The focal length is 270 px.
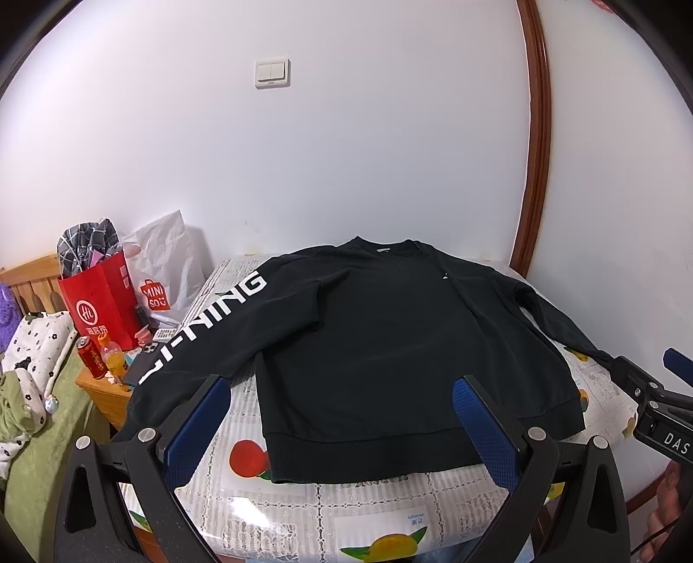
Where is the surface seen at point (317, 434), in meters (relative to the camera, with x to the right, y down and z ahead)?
(-0.029, 0.158, 0.282)

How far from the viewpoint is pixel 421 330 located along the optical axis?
0.457 m

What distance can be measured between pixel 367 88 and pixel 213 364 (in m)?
0.698

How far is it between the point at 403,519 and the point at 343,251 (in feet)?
1.960

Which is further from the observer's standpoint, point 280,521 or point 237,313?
point 237,313

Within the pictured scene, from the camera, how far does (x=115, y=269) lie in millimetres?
534

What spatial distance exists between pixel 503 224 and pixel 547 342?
0.469 meters

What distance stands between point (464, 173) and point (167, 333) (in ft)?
3.126

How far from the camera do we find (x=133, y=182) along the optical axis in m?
0.562

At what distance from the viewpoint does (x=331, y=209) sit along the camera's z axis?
26.66 inches

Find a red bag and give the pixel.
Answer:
(98, 303)

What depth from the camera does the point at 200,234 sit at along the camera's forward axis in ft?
2.233

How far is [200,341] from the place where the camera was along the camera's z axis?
1.334 ft

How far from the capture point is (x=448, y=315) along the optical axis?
0.497 meters

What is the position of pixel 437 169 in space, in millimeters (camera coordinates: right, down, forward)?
(258, -354, 630)

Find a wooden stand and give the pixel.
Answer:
(102, 390)

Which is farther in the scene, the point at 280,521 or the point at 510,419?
the point at 280,521

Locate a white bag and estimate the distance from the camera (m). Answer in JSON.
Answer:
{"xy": [167, 264], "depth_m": 0.588}

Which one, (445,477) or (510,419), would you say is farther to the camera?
(445,477)

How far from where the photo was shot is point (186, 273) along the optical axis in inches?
25.25

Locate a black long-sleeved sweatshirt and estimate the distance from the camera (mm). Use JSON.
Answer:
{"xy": [381, 347], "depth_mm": 419}
